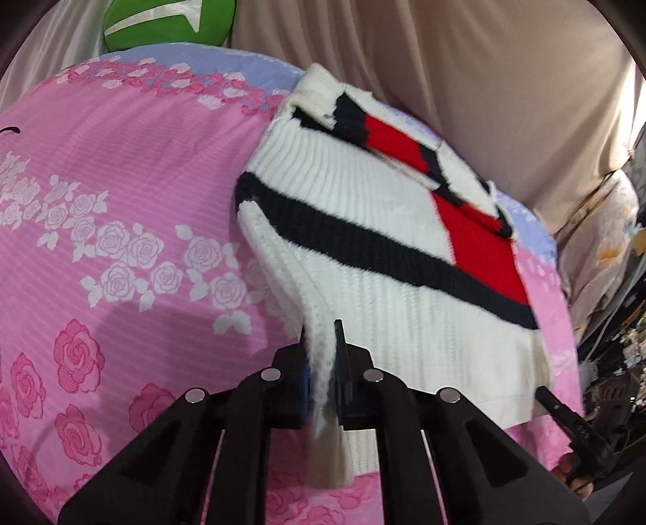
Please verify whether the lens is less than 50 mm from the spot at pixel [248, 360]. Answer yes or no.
no
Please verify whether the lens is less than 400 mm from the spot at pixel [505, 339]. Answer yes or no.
yes
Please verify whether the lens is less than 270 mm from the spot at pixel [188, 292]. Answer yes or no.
yes
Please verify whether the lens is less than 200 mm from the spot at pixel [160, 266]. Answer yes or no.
yes
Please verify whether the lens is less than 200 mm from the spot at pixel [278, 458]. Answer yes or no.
yes
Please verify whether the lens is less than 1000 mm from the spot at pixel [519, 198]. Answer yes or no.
yes
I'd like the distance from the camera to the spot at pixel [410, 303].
about 167 mm
